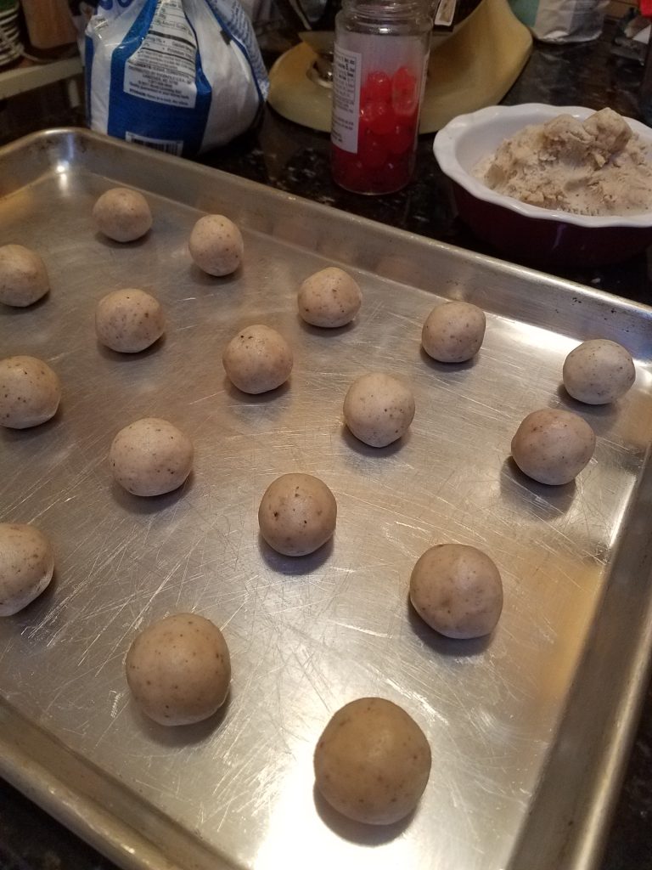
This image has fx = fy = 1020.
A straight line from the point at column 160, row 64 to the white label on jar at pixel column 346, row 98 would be 136 millimetres long.
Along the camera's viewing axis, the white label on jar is 682 millimetres out.
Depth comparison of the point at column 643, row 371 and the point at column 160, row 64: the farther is the point at column 160, row 64.
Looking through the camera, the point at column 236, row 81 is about 748 millimetres away.
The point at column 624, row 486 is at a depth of 559 millimetres.
